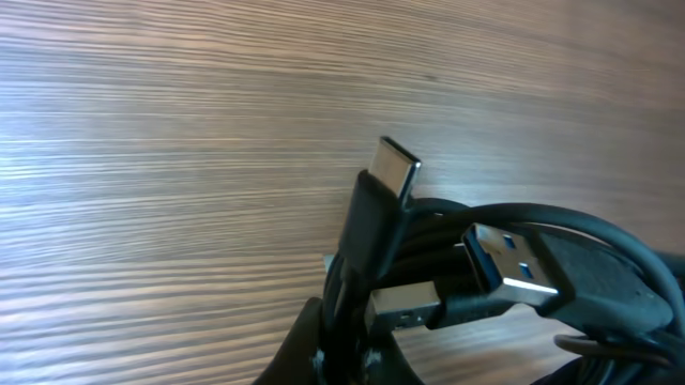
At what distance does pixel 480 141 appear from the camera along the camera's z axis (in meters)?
0.29

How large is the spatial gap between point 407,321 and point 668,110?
0.49 metres

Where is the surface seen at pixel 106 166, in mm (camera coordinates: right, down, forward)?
(-136, -16, 197)

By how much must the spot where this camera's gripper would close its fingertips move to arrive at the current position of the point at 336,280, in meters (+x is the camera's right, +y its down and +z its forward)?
(-0.001, -0.013, -0.011)

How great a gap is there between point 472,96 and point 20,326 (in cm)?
33.7

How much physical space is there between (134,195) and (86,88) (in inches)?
2.55

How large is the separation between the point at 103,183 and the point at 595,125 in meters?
0.42

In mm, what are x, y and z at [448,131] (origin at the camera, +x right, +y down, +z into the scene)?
(86, -51, 283)

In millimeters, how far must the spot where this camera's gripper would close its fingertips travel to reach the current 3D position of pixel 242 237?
145

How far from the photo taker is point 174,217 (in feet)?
0.69

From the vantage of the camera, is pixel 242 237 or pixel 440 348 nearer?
pixel 242 237

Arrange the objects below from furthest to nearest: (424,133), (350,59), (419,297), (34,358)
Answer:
(424,133), (350,59), (34,358), (419,297)

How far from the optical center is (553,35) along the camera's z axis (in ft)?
1.06

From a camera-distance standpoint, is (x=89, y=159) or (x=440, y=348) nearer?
(x=89, y=159)

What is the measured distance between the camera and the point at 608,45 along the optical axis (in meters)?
0.35

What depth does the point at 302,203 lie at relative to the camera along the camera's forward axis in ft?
0.79

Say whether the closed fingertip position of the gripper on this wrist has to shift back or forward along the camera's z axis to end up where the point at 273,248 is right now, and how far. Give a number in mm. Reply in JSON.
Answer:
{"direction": "forward", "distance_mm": 137}

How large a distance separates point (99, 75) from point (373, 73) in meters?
0.17

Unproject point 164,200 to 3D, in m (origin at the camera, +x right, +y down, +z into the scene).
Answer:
(-0.108, 0.004, 0.208)

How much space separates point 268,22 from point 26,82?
139 millimetres

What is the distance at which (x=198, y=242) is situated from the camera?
0.21 m

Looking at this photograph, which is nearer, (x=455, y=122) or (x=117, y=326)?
(x=117, y=326)

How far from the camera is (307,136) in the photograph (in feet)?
0.79

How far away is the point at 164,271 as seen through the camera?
8.22 inches

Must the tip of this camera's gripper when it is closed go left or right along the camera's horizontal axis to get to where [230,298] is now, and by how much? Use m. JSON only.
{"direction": "left", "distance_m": 0.071}

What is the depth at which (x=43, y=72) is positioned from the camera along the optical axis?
7.32 inches

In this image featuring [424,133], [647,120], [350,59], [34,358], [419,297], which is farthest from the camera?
[647,120]
